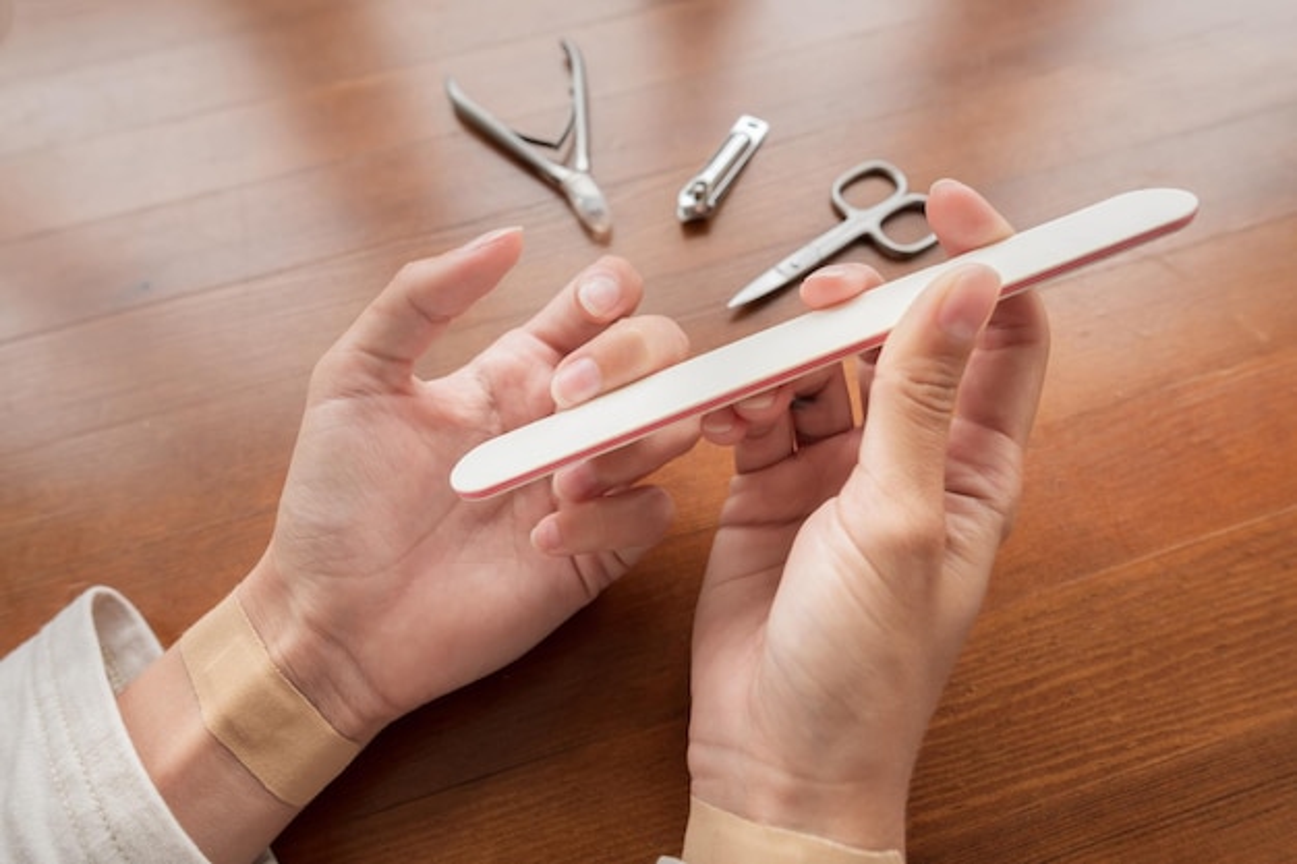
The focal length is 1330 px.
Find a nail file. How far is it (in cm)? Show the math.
Location: (804, 344)
Endpoints: (450, 481), (1190, 195)
Apparent size = sqrt((1190 - 450)^2 + (481 - 195)^2) = 793 px
Physical size: about 17.3 cm
Distance = focal length * physical size / apparent size = 1330 * 17.3 / 793 = 29.0 cm
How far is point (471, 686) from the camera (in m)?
0.33
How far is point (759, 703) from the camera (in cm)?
29.6
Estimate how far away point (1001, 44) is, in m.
0.43
